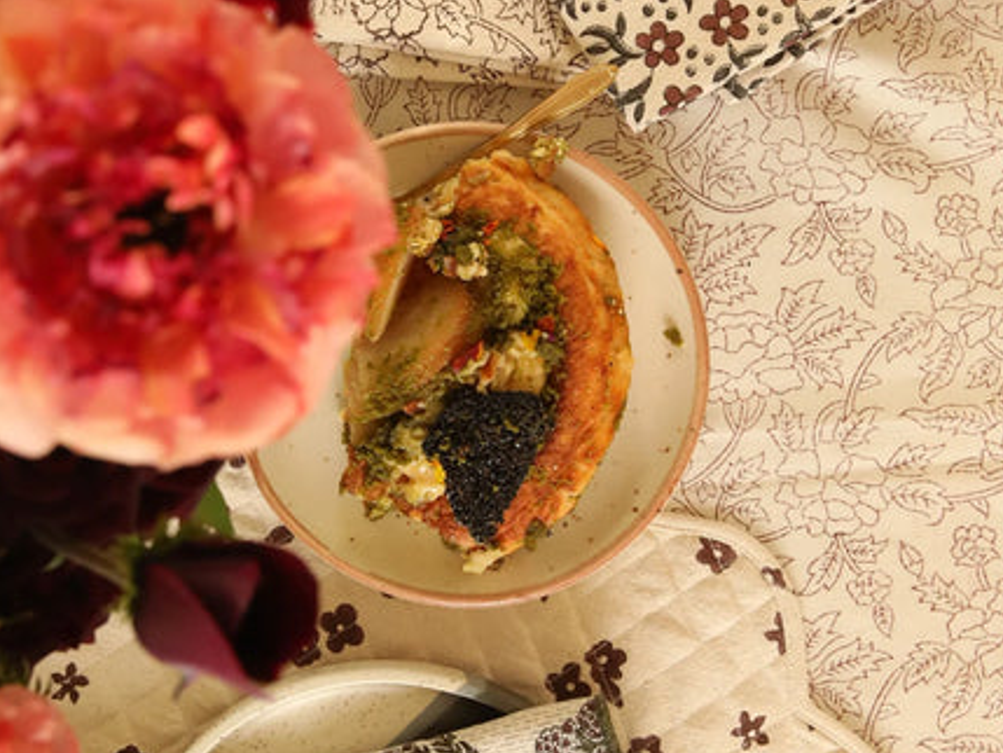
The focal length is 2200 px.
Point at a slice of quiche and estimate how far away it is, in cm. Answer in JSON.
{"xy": [492, 363], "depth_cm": 84.7}
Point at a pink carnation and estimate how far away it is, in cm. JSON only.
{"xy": [143, 223], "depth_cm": 46.0}
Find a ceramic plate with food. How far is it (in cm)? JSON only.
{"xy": [536, 387], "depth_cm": 85.6}
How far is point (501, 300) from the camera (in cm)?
84.9
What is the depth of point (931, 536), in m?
0.921
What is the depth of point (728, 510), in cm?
91.9
